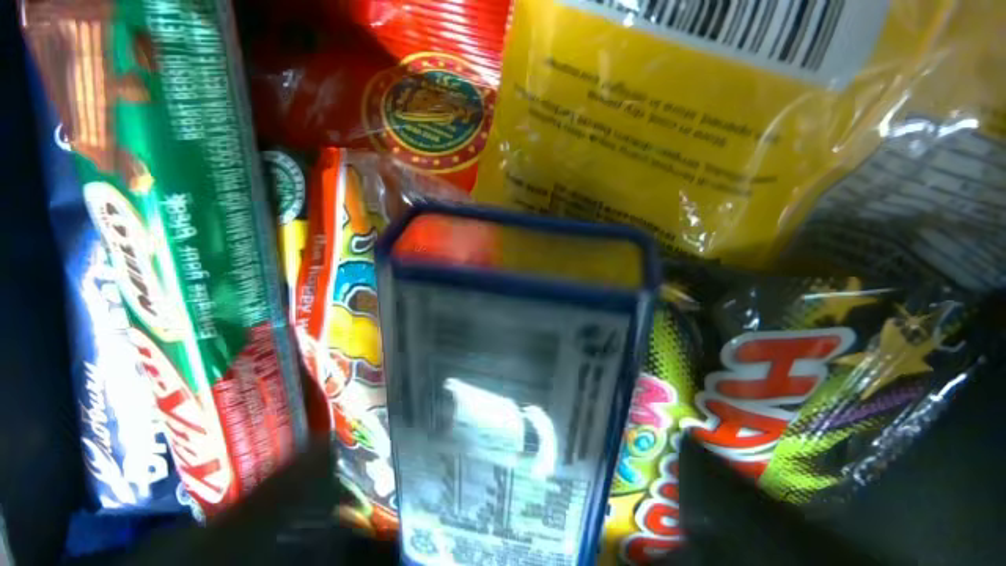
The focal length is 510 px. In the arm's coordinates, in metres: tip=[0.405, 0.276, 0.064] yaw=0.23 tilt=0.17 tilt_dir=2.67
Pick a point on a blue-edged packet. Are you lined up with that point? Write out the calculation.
Blue-edged packet: at (503, 392)
Going straight down, the gripper lands at: (497, 468)
Offset right in the picture ~ 0.003 m
Offset up in the picture ~ 0.025 m
Picture right, in the arm's axes = (cos(yaw), sin(yaw)) = (cos(0.23), sin(0.23)) = (0.974, 0.228)
Picture up, in the arm's axes = (-sin(yaw), cos(yaw)) = (-0.228, 0.974)
Move = offset right * picture right + offset up * picture up = 0.003 * (0.974, 0.228) + 0.025 * (-0.228, 0.974) = (-0.003, 0.025) m
New position = tip + move = (0.405, 0.276) + (-0.003, 0.025) = (0.402, 0.301) m
Distance to move = sqrt((-0.003)**2 + 0.025**2) = 0.025 m
Lined up (within 0.02 m)? 0.025 >= 0.02, so no
